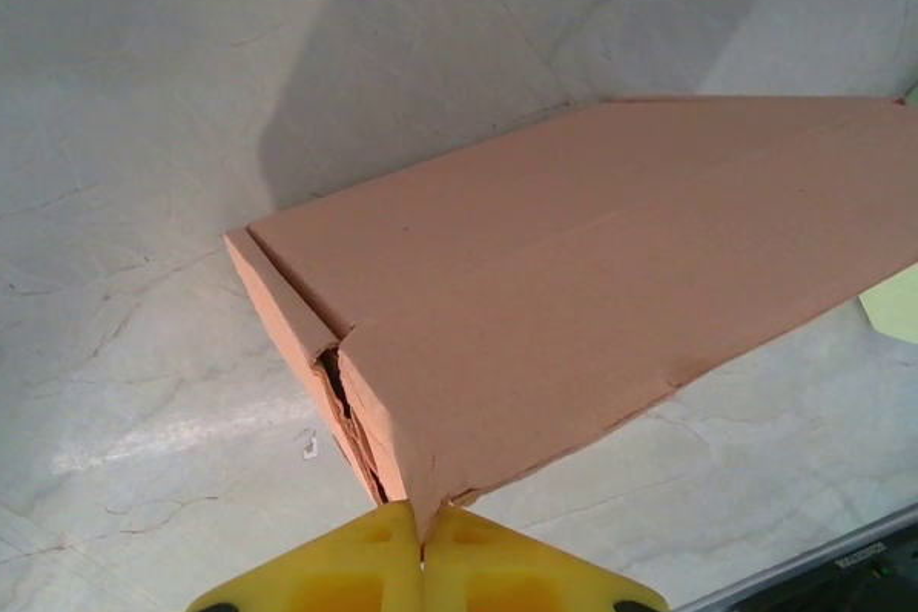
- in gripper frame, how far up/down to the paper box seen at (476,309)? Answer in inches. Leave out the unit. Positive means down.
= -1.1
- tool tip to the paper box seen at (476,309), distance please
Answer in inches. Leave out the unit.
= 1.5
